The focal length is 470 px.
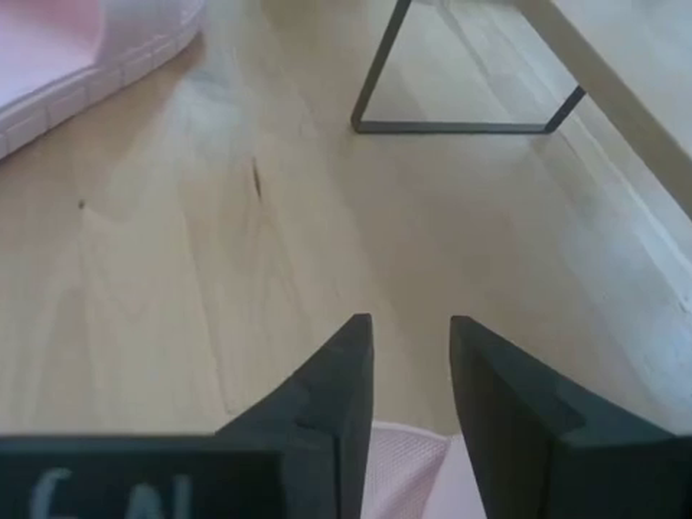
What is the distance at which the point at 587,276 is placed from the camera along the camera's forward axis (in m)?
0.319

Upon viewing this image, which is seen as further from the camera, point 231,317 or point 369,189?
point 369,189

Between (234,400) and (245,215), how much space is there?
102 mm

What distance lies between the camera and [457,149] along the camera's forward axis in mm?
357

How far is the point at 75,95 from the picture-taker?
25.6 centimetres

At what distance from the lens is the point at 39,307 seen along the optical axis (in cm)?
20.5

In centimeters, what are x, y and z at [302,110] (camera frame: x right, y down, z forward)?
(-3.0, -10.3, 32.5)

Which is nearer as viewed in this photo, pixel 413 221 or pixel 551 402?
pixel 551 402

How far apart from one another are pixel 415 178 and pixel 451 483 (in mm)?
211

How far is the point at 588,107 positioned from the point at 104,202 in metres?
0.447

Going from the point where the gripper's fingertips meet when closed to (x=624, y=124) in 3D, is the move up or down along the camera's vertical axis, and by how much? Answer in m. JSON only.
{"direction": "up", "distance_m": 0.064}

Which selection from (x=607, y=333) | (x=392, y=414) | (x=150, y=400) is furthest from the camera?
(x=607, y=333)

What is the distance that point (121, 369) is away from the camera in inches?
7.87

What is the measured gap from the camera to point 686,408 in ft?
0.910

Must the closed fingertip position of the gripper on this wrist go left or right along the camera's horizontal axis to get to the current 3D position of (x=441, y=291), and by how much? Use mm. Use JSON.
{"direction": "right", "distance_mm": 39}

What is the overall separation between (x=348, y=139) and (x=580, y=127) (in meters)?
0.251

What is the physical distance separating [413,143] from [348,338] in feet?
0.916

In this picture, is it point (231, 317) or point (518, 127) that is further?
point (518, 127)

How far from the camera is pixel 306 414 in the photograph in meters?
0.061

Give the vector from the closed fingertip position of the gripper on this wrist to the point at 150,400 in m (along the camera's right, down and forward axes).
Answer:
(-0.097, 0.040, 0.088)

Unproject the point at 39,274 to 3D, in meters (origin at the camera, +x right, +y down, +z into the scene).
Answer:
(-0.133, 0.007, 0.213)

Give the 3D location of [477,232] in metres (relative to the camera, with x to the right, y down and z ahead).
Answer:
(0.089, -0.018, 0.311)

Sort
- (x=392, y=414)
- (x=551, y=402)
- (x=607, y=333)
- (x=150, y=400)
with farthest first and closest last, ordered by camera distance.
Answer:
(x=607, y=333)
(x=392, y=414)
(x=150, y=400)
(x=551, y=402)

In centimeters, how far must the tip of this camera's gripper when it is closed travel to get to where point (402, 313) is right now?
14.9

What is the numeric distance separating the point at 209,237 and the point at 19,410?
108 millimetres

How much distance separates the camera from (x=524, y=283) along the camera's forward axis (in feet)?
0.976

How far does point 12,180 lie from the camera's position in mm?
234
